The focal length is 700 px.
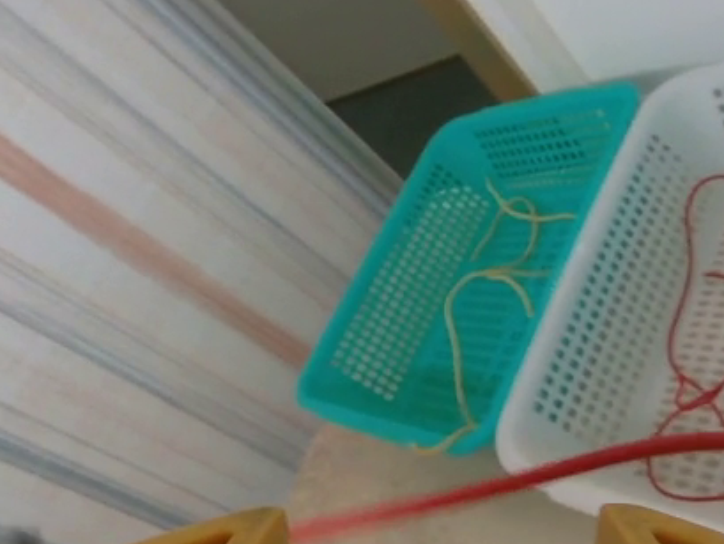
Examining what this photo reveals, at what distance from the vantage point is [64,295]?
0.719 m

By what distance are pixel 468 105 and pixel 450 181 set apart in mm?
2012

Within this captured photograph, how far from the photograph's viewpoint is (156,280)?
2.538 feet

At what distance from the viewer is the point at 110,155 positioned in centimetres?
75.0

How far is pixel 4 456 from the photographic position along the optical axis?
2.238 ft

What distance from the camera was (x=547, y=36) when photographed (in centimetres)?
70.2

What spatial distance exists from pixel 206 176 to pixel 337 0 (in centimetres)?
225.9

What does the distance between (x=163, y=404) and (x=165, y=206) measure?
8.40 inches

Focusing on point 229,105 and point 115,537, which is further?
point 229,105

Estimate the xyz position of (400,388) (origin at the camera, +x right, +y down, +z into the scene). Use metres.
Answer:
(0.041, 0.120, 0.713)

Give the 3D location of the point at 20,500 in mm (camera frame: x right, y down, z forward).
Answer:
(-320, 216, 688)

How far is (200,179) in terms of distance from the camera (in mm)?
806

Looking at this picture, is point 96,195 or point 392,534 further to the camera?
point 96,195

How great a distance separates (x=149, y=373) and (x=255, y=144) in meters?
0.287

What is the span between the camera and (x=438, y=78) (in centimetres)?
301.2

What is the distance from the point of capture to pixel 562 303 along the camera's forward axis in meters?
0.487

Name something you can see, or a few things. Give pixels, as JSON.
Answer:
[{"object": "red cable", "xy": [673, 447]}]

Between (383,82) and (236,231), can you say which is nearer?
(236,231)
